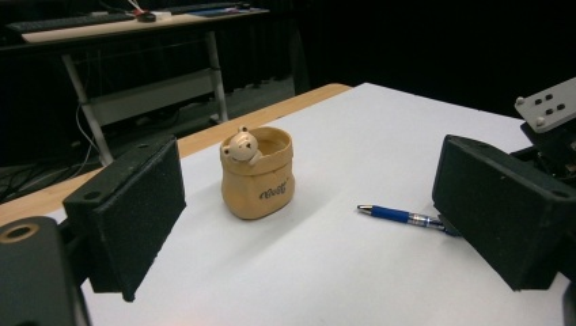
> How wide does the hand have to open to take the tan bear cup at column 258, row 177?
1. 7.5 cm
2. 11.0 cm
1
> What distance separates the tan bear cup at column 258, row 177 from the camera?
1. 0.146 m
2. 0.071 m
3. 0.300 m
3
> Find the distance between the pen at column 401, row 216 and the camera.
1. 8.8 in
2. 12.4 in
2
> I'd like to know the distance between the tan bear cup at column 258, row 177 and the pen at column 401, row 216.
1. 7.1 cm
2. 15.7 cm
2
